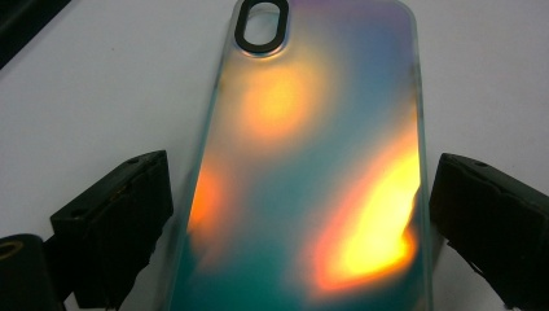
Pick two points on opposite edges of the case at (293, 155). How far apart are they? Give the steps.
Real size ≈ 8.4 cm
Endpoints: (197, 155), (424, 155)
Size in the image = 424 − 197 = 227 px
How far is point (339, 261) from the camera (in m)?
0.083
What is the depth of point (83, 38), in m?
0.122
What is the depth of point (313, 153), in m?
0.101
